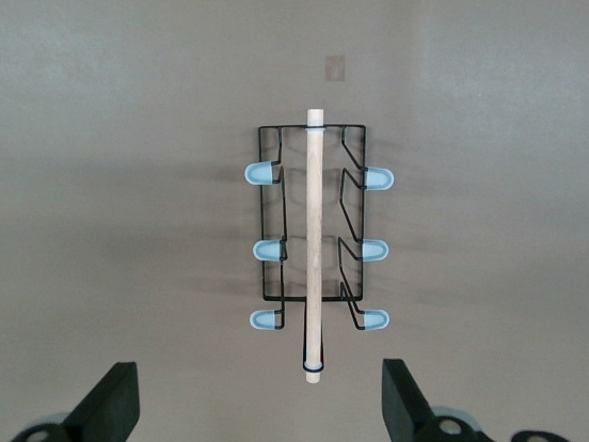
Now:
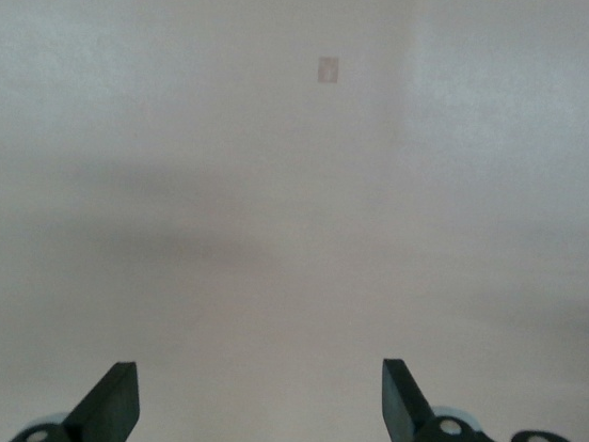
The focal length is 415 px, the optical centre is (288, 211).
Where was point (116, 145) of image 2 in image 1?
[127, 154]
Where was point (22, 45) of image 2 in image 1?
[28, 58]
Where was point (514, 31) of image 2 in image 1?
[519, 21]
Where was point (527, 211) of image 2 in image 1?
[538, 199]
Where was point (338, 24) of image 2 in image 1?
[343, 22]
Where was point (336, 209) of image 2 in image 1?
[349, 207]
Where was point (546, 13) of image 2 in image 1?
[550, 1]
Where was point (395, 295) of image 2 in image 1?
[411, 288]
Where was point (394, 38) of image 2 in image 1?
[399, 34]
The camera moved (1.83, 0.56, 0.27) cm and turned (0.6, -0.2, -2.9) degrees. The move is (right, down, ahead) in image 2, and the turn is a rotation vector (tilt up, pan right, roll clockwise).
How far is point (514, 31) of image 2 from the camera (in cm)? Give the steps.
Match in image 1: (519, 21)
Lens distortion: small
Corrected for the turn = (519, 21) rotated by (-0.6, 0.2, 2.9) degrees = (529, 38)
Parallax in x = 529 - 514 = 15 px
Pixels from centre = 529 - 288 = 241 px
Depth = (focal length * move right - pixels from centre * move ahead) / parallax = (415 * 1.83 - 241 * 0.27) / 15 = (759.45 - 65.07) / 15 = 694.38 / 15 = 46.3 cm
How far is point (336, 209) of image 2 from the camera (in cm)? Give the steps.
Match in image 1: (349, 207)
Lens distortion: small
Corrected for the turn = (349, 207) rotated by (-0.6, 0.2, 2.9) degrees = (350, 214)
Parallax in x = 350 - 336 = 14 px
Pixels from centre = 350 - 288 = 62 px
Depth = (focal length * move right - pixels from centre * move ahead) / parallax = (415 * 1.83 - 62 * 0.27) / 14 = (759.45 - 16.74) / 14 = 742.71 / 14 = 53.1 cm
